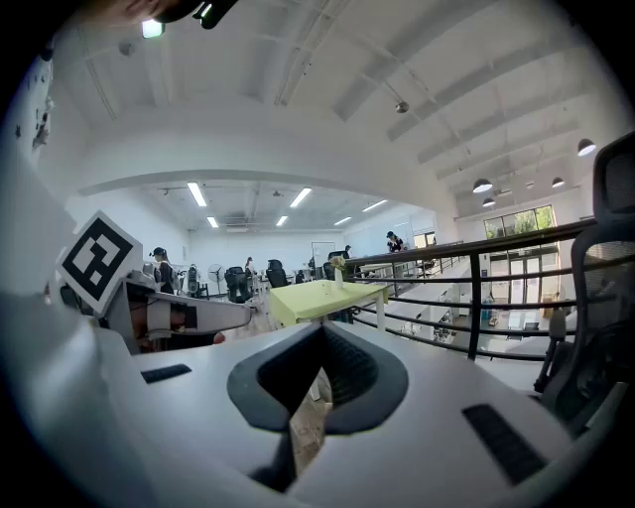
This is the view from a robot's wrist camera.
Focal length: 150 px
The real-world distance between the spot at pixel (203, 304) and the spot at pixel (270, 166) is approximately one hundred ninety-five centimetres.
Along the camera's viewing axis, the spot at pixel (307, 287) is one hundred sixty-eight centimetres out.
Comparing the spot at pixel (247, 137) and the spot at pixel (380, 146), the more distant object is the spot at pixel (380, 146).
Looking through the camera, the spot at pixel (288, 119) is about one hundred eighty-three centimetres away.
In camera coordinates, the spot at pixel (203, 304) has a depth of eleven centimetres.
